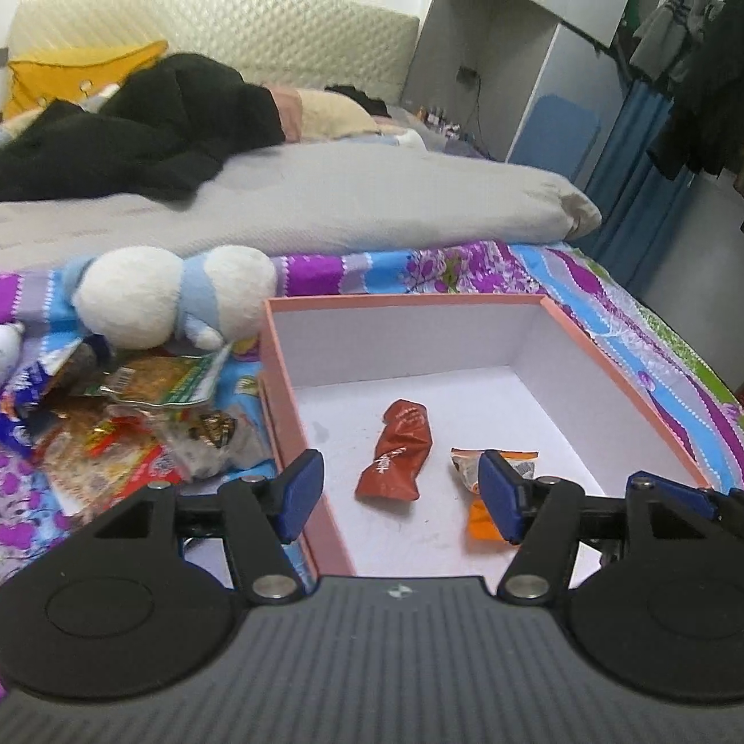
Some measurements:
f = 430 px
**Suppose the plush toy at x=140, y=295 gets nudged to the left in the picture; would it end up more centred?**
no

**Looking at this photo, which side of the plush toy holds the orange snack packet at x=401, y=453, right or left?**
right

